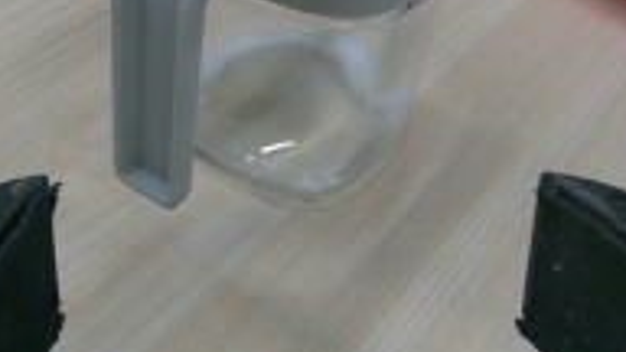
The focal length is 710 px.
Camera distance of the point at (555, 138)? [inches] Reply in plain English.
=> The point at (555, 138) has a depth from the camera of 10.1 inches.
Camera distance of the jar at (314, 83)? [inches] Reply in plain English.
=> The jar at (314, 83) has a depth from the camera of 10.3 inches.
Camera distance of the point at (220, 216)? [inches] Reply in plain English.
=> The point at (220, 216) has a depth from the camera of 8.4 inches.
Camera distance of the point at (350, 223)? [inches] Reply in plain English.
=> The point at (350, 223) has a depth from the camera of 8.5 inches.
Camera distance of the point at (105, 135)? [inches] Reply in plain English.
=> The point at (105, 135) has a depth from the camera of 9.0 inches.
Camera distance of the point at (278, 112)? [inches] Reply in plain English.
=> The point at (278, 112) has a depth from the camera of 9.8 inches.
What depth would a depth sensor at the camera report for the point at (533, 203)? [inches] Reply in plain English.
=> The point at (533, 203) appears at a camera distance of 9.2 inches.
